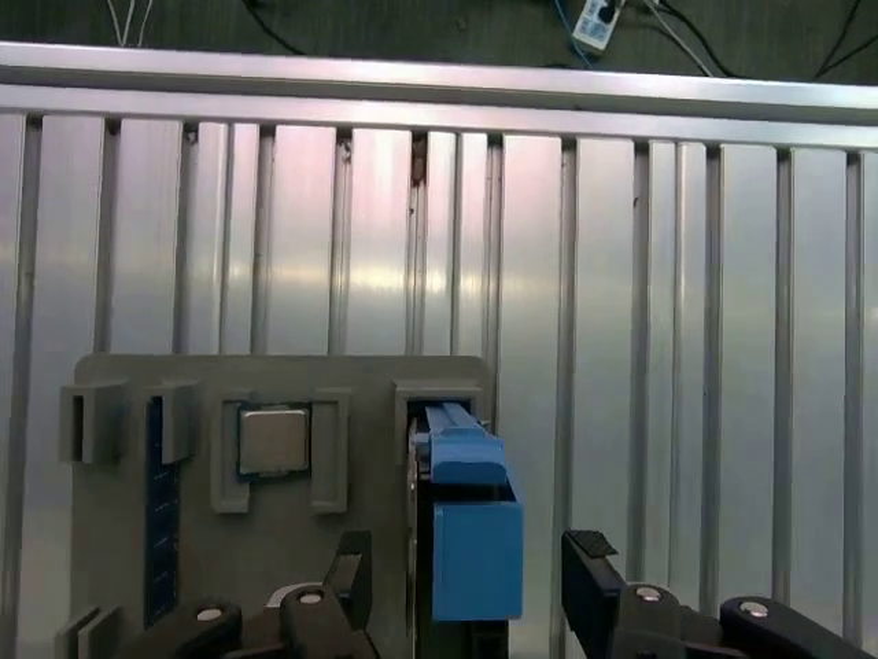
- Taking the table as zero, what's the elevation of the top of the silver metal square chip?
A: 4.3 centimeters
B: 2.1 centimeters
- B
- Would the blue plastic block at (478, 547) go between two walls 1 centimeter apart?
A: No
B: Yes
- A
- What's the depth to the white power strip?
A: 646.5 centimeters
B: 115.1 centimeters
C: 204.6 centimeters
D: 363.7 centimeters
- B
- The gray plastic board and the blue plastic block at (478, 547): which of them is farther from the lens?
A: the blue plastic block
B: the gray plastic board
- B
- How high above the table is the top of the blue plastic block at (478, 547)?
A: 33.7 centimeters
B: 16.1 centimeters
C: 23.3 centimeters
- B
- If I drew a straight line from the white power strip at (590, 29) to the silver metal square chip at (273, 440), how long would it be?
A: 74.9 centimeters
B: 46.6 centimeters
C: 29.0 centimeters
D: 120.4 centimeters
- D
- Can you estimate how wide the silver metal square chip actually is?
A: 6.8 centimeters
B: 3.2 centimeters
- B
